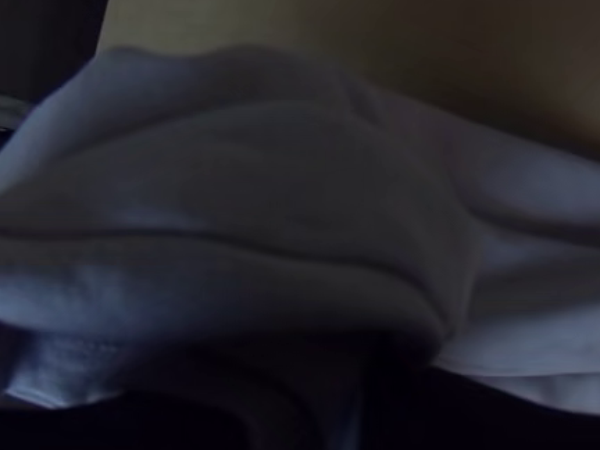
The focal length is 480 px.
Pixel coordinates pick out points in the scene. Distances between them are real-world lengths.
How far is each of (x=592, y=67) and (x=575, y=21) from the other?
0.024m

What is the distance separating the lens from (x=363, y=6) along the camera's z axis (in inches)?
7.36

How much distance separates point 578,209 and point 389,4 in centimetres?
11.8

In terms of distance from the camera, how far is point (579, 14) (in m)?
0.188

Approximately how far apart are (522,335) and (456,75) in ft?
0.360

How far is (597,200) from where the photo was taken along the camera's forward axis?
17.8 centimetres

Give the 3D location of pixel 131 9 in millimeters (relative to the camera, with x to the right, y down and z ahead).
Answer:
(-73, -92, 182)

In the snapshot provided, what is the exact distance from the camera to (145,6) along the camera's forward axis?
183 millimetres

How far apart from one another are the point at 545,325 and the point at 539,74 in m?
0.113

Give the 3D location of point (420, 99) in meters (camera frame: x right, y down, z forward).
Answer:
(0.050, -0.052, 0.191)

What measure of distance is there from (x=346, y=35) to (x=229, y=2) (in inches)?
2.03

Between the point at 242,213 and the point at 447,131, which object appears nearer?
the point at 242,213

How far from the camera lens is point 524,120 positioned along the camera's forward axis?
0.192 meters

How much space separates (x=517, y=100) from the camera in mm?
192

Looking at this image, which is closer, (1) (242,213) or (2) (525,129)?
(1) (242,213)

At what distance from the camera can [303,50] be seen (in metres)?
0.188

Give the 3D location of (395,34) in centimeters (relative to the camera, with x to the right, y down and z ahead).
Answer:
(3.9, -8.0, 18.8)

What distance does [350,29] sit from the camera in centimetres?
18.8

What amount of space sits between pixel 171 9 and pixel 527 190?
16.5 cm

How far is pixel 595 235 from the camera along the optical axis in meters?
0.181
